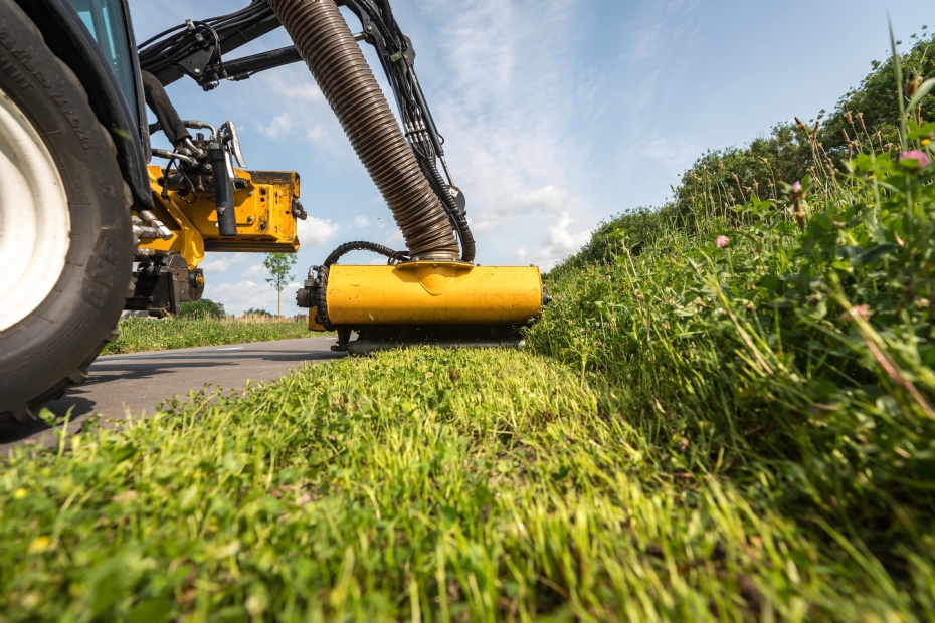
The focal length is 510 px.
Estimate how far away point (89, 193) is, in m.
1.736
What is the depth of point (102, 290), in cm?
173.1
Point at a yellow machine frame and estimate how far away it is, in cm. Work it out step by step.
Pixel: (431, 295)
Edges: (309, 314), (540, 293)
Apparent size = √((540 − 309)² + (314 − 293)²) = 232 px
True size ≈ 135.0 cm
Depth = focal length × true size / apparent size = 510 × 135.0 / 232 = 296.8 cm
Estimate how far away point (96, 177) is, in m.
1.740
